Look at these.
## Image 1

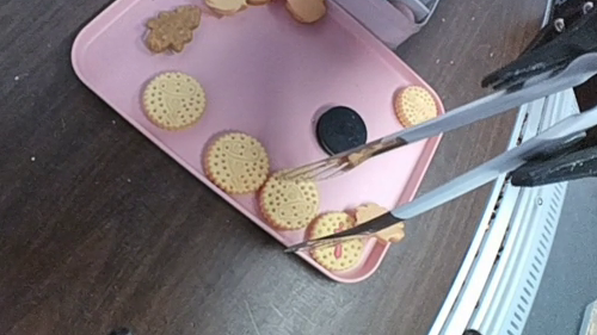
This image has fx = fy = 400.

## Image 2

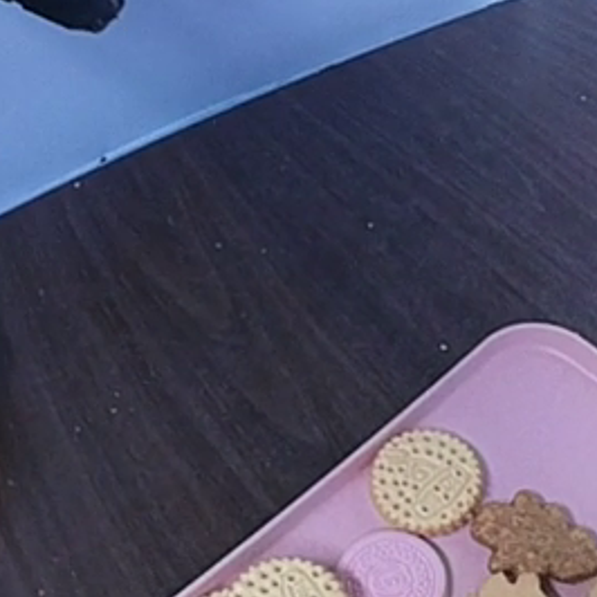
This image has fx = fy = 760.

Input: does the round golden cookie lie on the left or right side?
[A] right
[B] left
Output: A
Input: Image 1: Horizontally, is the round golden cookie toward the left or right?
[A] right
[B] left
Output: B
